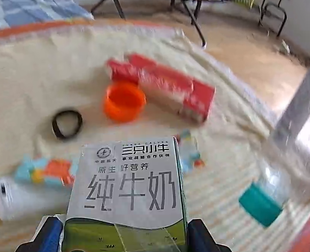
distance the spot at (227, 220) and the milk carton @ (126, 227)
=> 0.157 m
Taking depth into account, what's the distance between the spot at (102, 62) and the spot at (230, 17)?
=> 2.511 m
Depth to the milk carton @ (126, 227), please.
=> 0.097 m
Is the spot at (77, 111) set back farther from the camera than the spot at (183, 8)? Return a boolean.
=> false
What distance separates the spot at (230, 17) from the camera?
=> 2.387 m
